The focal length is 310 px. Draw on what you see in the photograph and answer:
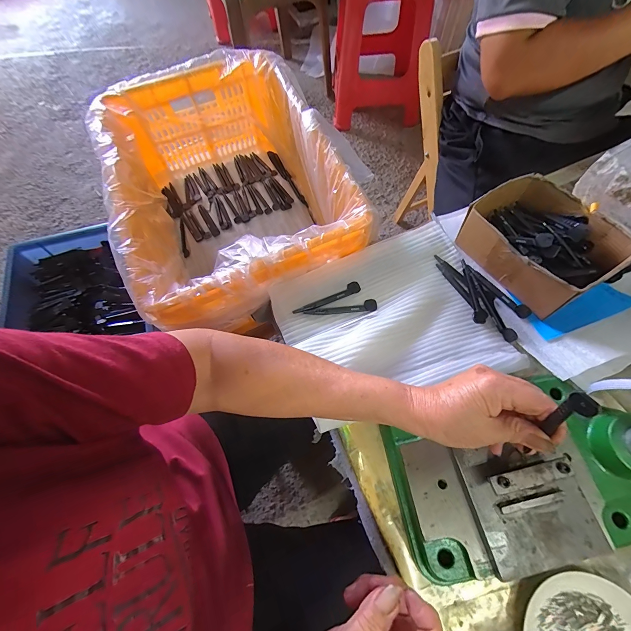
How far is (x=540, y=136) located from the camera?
1.950 ft

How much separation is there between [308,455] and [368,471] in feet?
1.758

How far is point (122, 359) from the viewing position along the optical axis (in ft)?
0.726

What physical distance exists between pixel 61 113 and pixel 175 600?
5.577 feet

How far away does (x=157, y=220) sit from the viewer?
55.1 centimetres

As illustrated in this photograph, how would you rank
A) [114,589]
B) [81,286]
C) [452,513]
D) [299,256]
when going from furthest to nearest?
[81,286], [299,256], [452,513], [114,589]

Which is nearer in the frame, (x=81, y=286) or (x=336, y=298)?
(x=336, y=298)

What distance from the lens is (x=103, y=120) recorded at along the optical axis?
20.40 inches

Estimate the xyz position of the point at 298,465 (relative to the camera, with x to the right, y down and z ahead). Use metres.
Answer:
(-0.046, 0.396, 0.823)

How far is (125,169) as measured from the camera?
1.594 ft

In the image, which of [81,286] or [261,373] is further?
[81,286]

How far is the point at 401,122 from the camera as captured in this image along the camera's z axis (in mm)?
1261

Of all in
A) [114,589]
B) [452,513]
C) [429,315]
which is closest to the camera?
[114,589]

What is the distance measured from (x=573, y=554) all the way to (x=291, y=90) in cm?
70.6

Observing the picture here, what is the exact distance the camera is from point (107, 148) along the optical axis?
1.570 feet

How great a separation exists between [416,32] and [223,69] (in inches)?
31.83

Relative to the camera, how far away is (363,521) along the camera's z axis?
336mm

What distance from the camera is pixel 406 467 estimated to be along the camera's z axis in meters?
0.309

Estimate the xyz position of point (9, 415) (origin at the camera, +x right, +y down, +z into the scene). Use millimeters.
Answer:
(-156, 51, 159)

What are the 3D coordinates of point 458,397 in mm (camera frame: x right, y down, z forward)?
(114, 66, 250)

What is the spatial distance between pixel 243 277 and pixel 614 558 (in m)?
0.484

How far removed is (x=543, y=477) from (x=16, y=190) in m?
1.644
